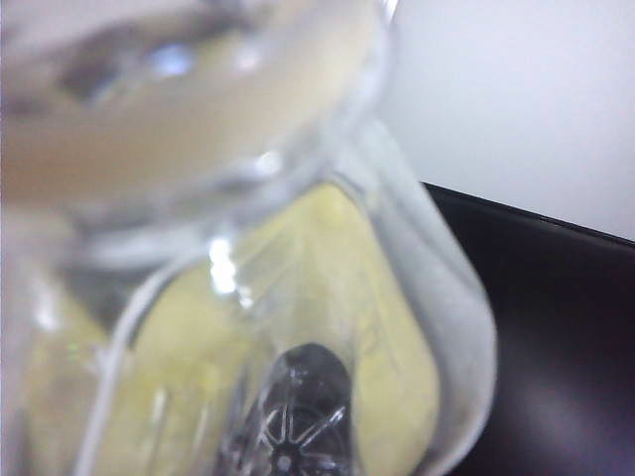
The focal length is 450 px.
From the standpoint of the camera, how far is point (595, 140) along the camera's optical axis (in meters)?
0.301

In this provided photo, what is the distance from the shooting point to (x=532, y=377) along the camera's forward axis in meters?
0.218

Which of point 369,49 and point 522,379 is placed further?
point 369,49

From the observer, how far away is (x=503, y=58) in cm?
31.7

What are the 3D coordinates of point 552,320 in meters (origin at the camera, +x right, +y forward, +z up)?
(0.109, 0.216, -0.040)

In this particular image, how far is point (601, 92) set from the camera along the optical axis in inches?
11.92

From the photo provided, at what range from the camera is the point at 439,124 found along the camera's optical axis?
0.328m

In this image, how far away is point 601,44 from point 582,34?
14 mm

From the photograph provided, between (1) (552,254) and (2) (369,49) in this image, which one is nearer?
(1) (552,254)

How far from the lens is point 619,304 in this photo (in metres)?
0.209

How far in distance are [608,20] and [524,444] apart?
0.900 feet

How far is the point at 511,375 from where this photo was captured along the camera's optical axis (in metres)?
0.221

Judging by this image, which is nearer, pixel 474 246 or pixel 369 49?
pixel 474 246

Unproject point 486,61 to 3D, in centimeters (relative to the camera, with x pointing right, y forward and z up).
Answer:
(11.5, 32.0, 12.3)

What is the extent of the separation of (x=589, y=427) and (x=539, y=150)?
178 mm

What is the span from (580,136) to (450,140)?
0.084 metres

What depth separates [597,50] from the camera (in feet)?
0.993

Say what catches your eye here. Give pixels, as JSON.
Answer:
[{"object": "blurred bottle", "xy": [298, 297]}]
